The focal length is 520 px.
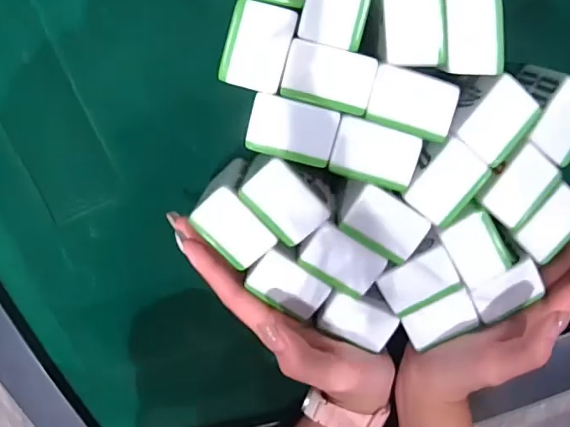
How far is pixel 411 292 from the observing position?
0.909 ft

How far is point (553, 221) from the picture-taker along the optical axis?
25.6 cm

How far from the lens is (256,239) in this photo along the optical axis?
0.27 metres

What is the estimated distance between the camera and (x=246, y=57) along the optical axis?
236mm

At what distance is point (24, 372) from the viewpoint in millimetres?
378

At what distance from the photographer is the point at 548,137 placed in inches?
9.46

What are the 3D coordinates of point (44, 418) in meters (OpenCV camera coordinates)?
(-0.214, 0.182, 0.401)

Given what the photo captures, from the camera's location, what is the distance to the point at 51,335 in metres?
0.38

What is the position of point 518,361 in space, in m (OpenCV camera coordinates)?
(0.122, 0.073, 0.241)

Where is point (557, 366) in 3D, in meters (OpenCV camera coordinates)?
(0.222, 0.117, 0.362)

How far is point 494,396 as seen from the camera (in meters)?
0.39

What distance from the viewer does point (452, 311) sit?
0.28 meters
